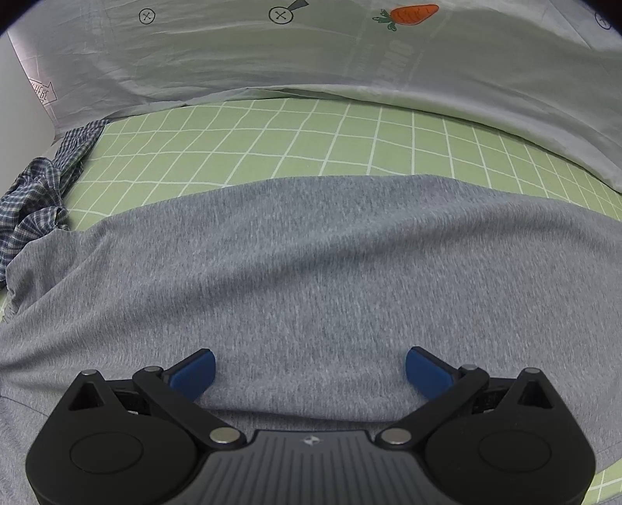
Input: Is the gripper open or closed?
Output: Open
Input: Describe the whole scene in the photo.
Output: A large piece of grey fabric lies spread over a green surface with white grid lines. A dark checked cloth is bunched up on the left, and a pale sheet printed with carrots and other small drawings runs across the top. A black gripper with blue pads reaches in from the bottom.
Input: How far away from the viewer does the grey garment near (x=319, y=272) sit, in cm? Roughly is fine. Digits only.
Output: 18
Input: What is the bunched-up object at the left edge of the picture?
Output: It is a dark blue and white checked cloth.
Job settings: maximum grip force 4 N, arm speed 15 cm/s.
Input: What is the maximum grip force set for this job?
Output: 4 N
